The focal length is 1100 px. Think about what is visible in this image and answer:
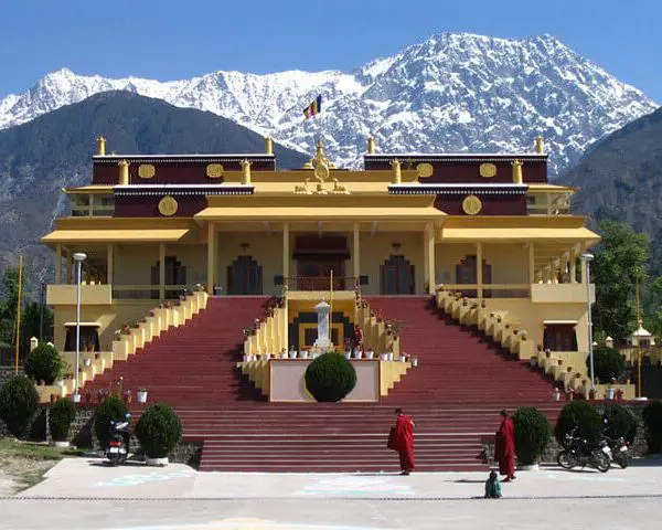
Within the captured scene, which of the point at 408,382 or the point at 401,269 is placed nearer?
the point at 408,382

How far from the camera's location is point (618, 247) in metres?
68.0

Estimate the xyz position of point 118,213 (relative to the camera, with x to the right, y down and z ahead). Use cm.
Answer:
(-989, -239, 5131)

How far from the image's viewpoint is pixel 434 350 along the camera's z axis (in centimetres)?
3747

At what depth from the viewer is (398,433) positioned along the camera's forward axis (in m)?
25.0

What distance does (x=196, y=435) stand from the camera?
1099 inches

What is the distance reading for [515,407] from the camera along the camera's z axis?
30953 mm

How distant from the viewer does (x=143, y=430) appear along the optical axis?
26.5m

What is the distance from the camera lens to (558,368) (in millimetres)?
34844

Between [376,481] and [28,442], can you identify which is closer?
[376,481]

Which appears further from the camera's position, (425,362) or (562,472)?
(425,362)

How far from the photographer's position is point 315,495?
21625 mm

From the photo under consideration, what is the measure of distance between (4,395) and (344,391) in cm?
965

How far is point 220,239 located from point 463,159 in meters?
15.5

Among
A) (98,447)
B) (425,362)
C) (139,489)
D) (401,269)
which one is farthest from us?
(401,269)

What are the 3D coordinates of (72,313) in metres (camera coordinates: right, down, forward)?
(-11.05, 2.05, 47.09)

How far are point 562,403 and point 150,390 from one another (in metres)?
12.2

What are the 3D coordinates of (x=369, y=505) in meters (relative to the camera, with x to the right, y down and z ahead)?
(0.69, 4.35, 20.00)

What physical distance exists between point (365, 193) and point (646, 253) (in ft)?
96.4

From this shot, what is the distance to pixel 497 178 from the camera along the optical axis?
57062 millimetres

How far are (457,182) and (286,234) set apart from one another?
14842mm

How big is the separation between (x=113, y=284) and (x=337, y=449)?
25.3 meters

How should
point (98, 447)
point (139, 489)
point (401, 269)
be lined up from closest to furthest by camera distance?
1. point (139, 489)
2. point (98, 447)
3. point (401, 269)
